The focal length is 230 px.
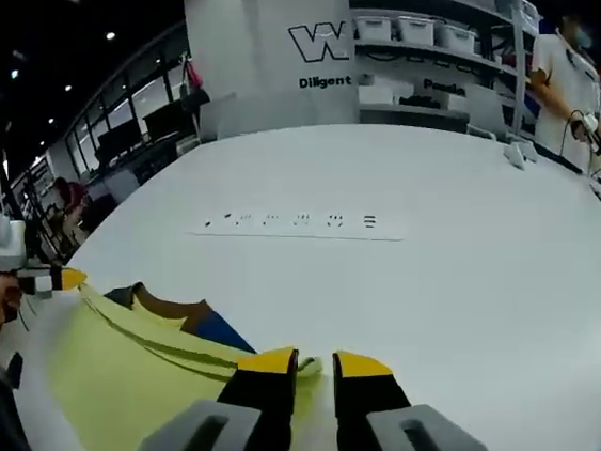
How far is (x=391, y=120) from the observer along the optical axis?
1807 mm

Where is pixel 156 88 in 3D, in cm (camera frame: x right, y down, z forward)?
(-234.5, -230.6, 260.4)

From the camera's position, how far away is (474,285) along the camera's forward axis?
16.3 centimetres

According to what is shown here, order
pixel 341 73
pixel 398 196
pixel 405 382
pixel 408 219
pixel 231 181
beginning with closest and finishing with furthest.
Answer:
1. pixel 405 382
2. pixel 408 219
3. pixel 398 196
4. pixel 231 181
5. pixel 341 73

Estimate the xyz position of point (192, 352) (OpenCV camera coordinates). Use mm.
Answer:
(-91, 101, 149)

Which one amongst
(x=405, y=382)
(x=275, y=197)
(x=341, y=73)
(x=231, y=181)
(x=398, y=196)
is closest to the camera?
(x=405, y=382)

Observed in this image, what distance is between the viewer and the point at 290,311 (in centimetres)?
18.2

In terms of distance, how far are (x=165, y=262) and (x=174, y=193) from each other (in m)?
0.263

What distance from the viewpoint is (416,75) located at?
5.595 ft

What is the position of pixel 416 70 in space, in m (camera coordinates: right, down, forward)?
(1.143, -1.635, 1.671)

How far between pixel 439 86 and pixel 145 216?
8.598 feet

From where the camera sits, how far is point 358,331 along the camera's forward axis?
156 millimetres

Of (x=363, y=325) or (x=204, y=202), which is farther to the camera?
(x=204, y=202)

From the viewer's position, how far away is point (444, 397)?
0.315 ft

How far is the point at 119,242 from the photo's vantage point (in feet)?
1.143

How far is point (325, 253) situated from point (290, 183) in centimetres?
18.8

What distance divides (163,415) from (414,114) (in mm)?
2277

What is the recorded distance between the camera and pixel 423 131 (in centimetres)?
61.0

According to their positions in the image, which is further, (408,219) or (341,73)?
(341,73)

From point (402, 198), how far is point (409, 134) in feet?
1.370

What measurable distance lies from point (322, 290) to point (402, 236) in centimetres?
11.3

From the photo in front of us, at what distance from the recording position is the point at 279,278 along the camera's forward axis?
0.215 metres

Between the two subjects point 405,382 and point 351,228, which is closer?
point 405,382
